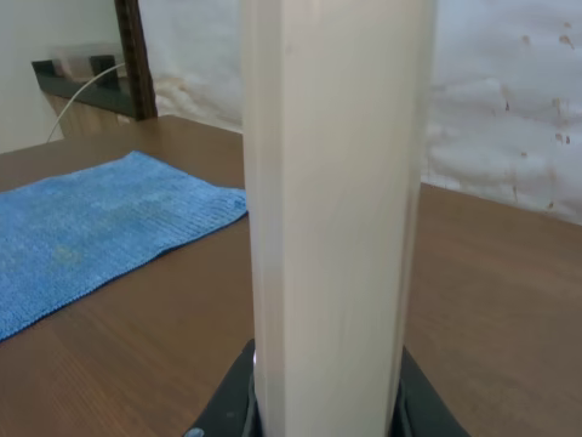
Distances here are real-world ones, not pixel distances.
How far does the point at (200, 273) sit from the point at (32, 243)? ~0.196 m.
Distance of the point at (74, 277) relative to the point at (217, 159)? ~0.305 m.
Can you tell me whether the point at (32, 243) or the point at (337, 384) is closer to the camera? The point at (337, 384).
